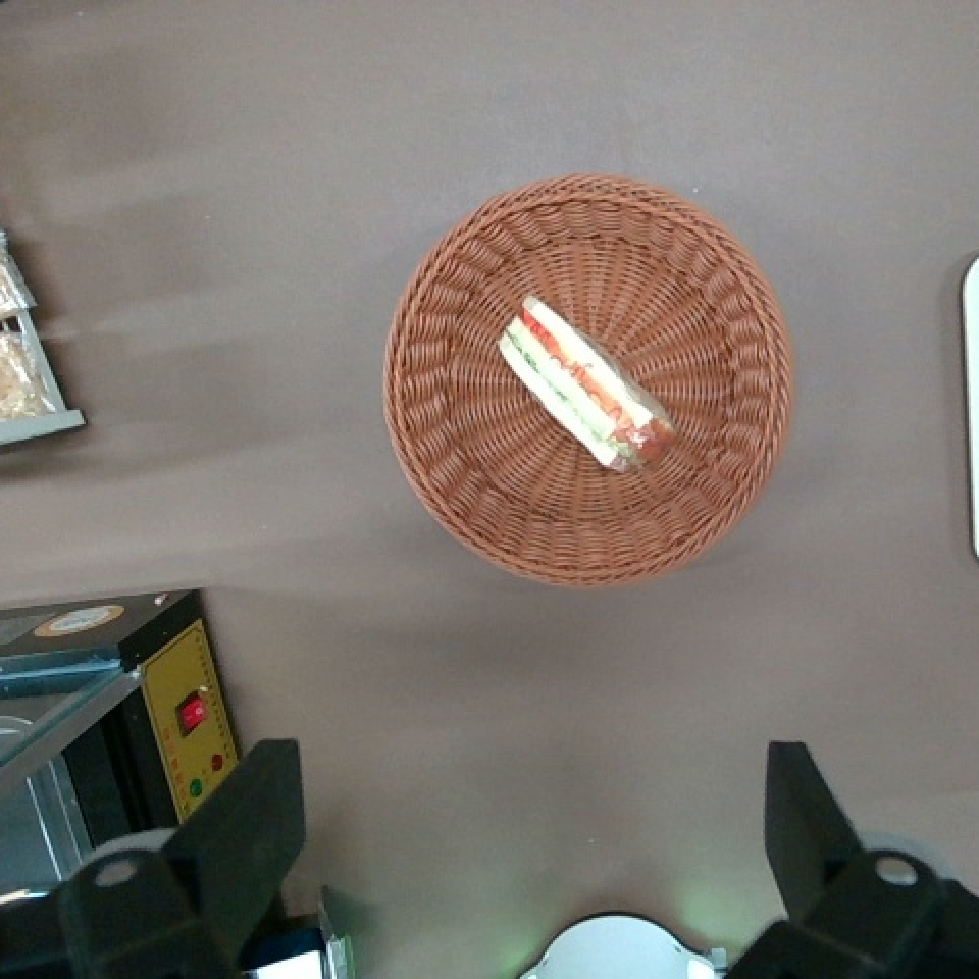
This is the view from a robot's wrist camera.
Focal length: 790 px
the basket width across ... 291 millimeters
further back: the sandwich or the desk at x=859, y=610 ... the desk
